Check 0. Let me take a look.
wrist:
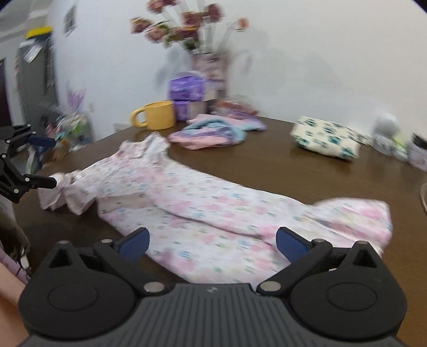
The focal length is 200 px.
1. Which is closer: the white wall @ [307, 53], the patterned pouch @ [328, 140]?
patterned pouch
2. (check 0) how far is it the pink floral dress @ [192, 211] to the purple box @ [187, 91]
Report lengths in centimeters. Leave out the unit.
46.2
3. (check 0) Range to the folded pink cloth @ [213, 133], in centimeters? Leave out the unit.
47.3
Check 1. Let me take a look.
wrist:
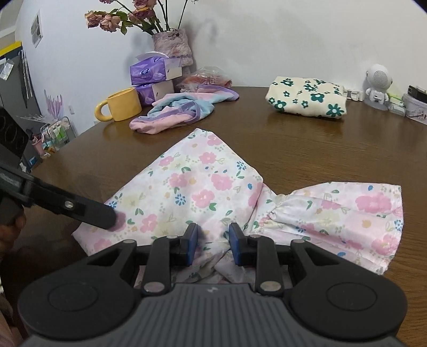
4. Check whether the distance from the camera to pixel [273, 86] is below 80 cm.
Yes.
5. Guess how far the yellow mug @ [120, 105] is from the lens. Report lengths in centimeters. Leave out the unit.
48.6
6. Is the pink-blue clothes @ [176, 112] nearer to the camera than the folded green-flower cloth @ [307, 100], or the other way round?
folded green-flower cloth
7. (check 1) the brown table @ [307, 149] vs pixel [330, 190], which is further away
brown table @ [307, 149]
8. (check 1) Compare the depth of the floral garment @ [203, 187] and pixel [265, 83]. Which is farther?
pixel [265, 83]
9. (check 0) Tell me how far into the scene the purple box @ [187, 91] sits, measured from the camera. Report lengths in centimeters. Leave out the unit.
58.3
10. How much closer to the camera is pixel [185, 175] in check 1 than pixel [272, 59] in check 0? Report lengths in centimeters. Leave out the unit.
43.6
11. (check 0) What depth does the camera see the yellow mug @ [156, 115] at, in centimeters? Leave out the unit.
56.0
